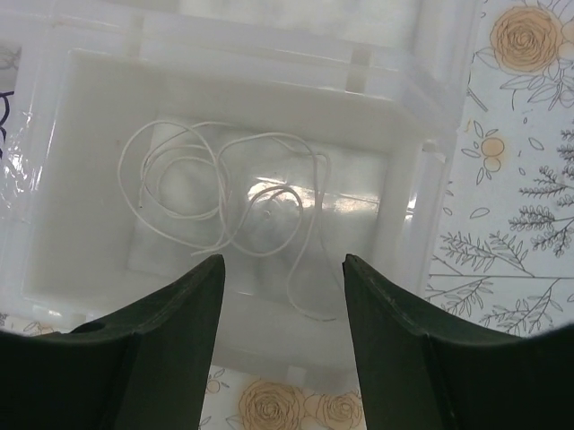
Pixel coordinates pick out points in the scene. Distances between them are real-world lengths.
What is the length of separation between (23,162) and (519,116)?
0.252 meters

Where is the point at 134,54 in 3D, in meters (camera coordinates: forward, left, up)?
(0.154, 0.067, 0.073)

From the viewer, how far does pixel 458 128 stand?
0.200 meters

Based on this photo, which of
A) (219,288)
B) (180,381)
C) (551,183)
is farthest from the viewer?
(551,183)

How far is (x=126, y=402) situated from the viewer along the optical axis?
0.064 metres

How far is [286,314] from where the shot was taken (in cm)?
21.0

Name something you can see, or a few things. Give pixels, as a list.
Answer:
- white cable (221, 202)

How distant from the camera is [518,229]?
201 millimetres

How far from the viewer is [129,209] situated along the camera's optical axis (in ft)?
0.688

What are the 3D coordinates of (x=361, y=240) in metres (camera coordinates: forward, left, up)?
(0.205, -0.043, -0.013)

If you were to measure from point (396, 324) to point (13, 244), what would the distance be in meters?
0.150

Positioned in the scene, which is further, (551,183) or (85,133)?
(551,183)

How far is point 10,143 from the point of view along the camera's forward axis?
14.1 centimetres

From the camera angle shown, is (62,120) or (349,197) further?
(349,197)

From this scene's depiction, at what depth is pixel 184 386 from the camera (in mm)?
93

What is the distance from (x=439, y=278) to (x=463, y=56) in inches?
5.09

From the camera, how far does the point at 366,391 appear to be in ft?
0.366

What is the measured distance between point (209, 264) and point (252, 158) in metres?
0.099
